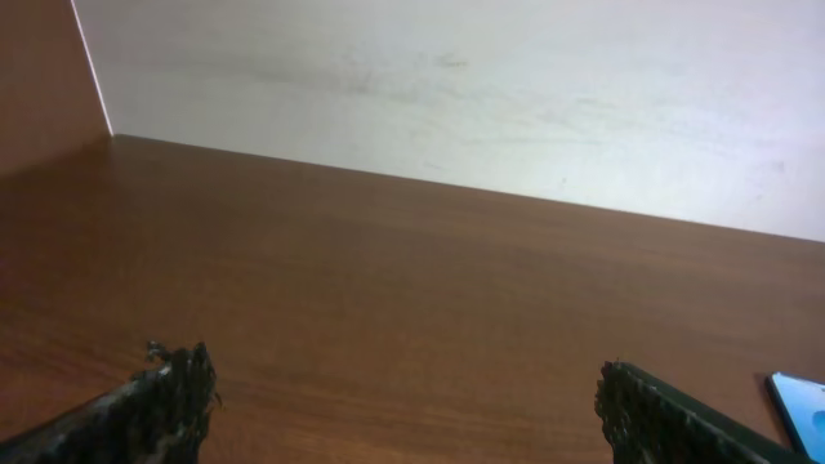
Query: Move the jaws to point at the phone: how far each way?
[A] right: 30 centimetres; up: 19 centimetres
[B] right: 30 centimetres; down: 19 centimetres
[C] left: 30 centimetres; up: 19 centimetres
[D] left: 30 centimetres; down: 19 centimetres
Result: B
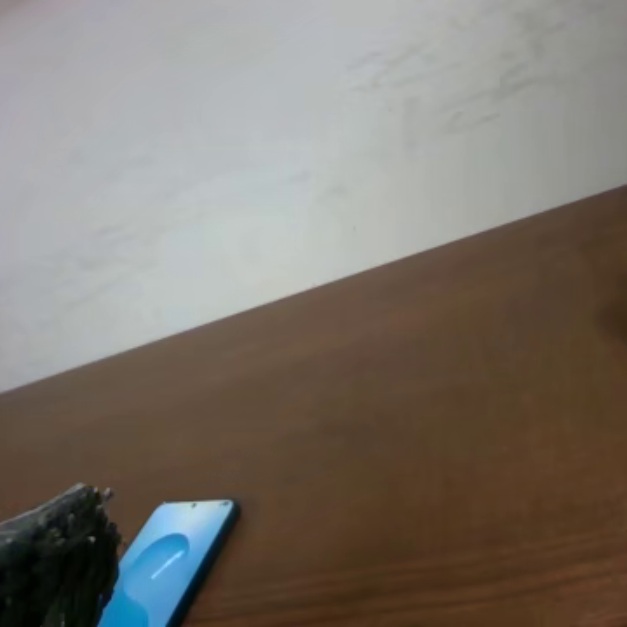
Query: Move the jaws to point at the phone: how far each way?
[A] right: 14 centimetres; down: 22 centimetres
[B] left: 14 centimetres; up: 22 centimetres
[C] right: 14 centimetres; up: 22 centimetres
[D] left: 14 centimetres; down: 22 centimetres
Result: D
